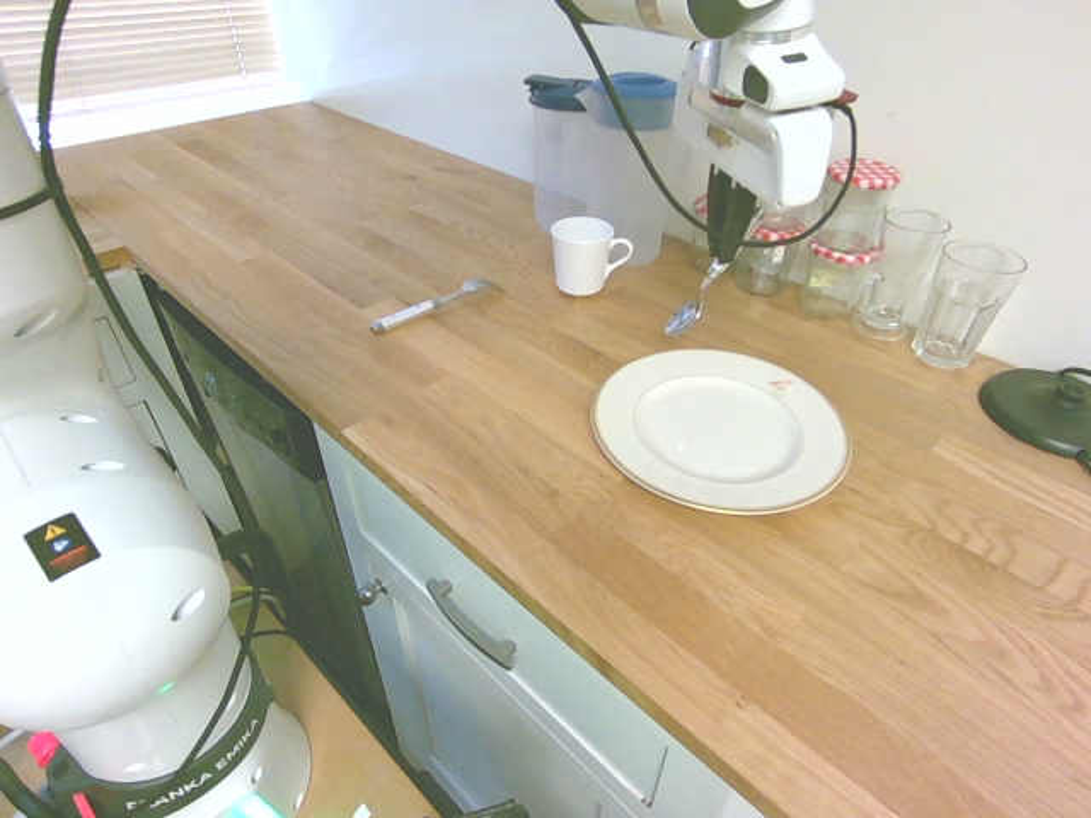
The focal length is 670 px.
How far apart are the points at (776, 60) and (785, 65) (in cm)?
0.9
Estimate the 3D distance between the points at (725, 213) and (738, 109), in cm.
10.2
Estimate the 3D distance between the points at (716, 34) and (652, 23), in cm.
4.9
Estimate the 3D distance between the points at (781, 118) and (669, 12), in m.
0.122
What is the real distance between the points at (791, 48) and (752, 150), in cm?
7.9
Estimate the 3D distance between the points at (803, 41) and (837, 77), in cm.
4.6
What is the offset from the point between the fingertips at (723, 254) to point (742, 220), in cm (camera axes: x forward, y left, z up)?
-4.4, -0.6, 2.3
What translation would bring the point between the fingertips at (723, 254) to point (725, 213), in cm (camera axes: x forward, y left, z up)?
-4.4, 1.0, 2.9
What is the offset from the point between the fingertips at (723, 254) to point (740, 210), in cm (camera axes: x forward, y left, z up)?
-5.5, -0.2, 3.0
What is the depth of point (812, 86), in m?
0.508
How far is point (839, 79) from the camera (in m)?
0.514
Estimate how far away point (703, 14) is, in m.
0.450
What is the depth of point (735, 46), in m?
0.530
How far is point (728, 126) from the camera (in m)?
0.597
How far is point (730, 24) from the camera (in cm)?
46.1
